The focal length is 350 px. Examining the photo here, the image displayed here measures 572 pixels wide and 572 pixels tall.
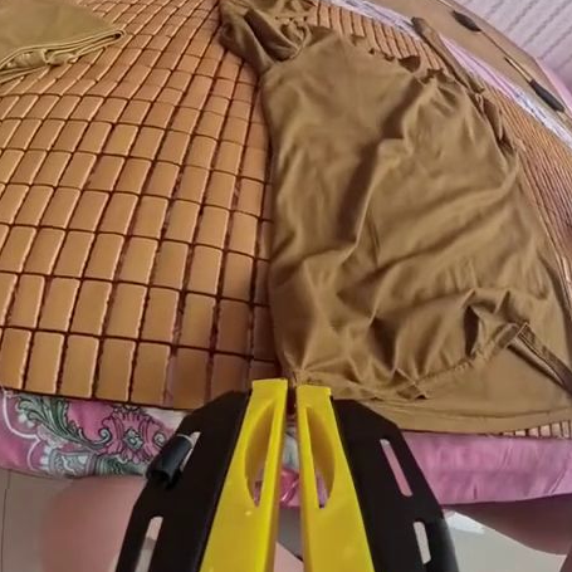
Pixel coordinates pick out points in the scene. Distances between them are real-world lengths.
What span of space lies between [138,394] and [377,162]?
35.4 cm

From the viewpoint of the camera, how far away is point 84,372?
0.206 m

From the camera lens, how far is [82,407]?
201mm

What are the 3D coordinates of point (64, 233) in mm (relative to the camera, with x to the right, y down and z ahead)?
(-171, -50, 250)

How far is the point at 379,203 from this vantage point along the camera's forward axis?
1.235 feet

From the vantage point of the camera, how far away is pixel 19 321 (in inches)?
8.20

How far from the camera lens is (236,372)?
0.780ft

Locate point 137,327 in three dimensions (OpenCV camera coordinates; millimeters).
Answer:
(-102, 25, 231)

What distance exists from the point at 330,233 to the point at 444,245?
0.143 m

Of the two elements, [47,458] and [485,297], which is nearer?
[47,458]

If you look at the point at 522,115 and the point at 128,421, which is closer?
the point at 128,421

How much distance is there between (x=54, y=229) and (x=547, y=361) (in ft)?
1.748

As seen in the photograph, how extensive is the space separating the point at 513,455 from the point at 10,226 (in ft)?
1.711

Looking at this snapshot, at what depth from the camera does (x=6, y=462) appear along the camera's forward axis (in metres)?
0.191

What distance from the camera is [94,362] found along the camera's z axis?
0.211m

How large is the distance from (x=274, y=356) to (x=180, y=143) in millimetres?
220

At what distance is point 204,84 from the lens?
39.1cm

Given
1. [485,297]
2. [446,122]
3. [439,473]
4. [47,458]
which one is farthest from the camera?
[446,122]

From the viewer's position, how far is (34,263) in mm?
231

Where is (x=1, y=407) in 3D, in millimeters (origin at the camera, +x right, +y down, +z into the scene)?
(-196, 69, 186)

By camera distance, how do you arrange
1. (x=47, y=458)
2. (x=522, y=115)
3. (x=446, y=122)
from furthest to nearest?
1. (x=522, y=115)
2. (x=446, y=122)
3. (x=47, y=458)

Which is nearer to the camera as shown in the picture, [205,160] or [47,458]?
[47,458]

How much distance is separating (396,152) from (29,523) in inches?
35.79
